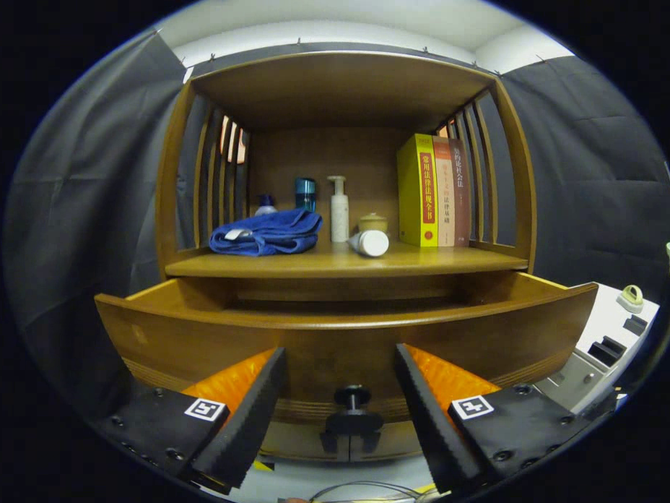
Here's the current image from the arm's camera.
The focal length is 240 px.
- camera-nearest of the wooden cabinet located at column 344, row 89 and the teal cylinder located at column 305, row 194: the wooden cabinet
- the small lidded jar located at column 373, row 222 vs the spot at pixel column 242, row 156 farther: the spot at pixel column 242, row 156
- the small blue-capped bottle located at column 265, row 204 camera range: 61 cm
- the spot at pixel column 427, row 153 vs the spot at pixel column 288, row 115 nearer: the spot at pixel column 427, row 153
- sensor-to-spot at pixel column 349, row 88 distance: 41 cm
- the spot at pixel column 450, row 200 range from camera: 49 cm
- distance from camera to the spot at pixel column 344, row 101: 47 cm
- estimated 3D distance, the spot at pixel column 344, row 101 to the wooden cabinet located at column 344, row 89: 6 cm
